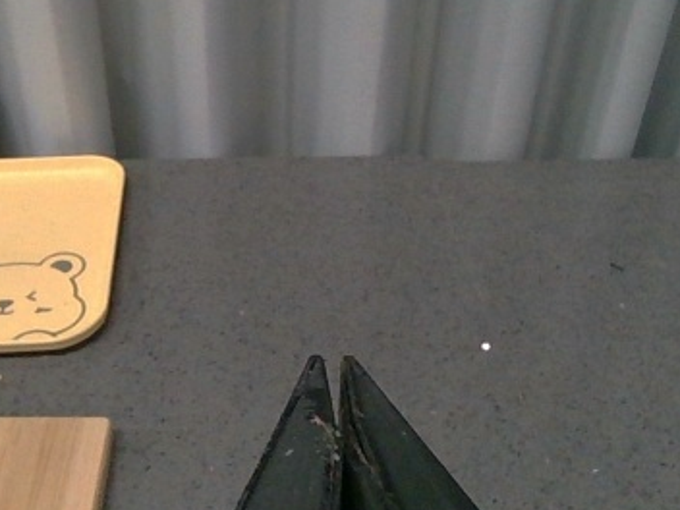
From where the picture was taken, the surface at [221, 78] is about 0.646 metres away.
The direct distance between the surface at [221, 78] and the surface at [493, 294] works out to 0.292 metres.
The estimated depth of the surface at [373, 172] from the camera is 0.669 metres.
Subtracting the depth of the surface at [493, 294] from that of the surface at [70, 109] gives 0.096 metres.
